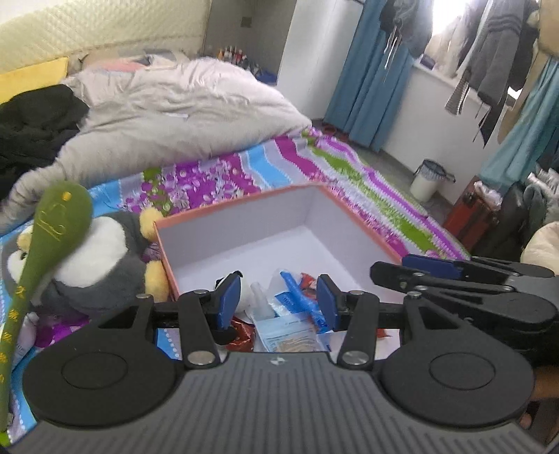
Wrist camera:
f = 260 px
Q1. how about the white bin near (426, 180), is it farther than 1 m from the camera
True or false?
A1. True.

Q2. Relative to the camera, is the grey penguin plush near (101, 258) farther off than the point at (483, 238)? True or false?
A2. False.

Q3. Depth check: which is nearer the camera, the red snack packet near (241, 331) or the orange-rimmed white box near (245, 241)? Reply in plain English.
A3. Weighing the red snack packet near (241, 331) against the orange-rimmed white box near (245, 241) for camera distance, the nearer is the red snack packet.

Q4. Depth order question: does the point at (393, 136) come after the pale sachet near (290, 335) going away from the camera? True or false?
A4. True.

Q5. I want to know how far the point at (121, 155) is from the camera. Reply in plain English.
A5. The picture puts the point at (121, 155) at a depth of 0.484 m.

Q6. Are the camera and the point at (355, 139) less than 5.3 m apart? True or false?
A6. True.

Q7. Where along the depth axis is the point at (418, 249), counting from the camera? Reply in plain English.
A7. The camera's distance to the point at (418, 249) comes out to 0.576 m.

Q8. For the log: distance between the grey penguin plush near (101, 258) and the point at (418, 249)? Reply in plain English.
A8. The segment joining the grey penguin plush near (101, 258) and the point at (418, 249) has a length of 0.646 m.

